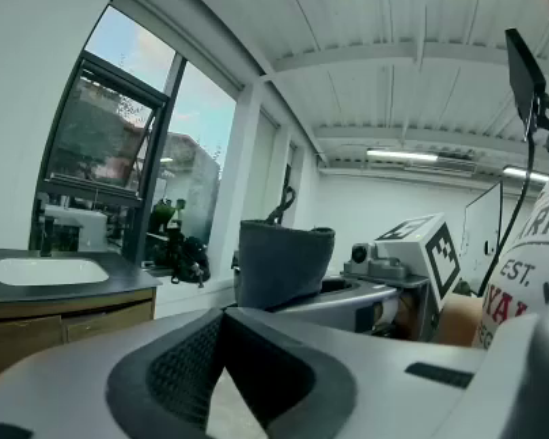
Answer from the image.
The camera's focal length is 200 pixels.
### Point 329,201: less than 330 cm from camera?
no

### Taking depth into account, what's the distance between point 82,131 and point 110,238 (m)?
around 0.863 m

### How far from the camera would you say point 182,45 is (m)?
around 1.331 m

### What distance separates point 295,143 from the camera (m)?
around 3.566 m

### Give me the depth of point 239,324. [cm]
around 9.5 cm

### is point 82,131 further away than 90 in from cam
no

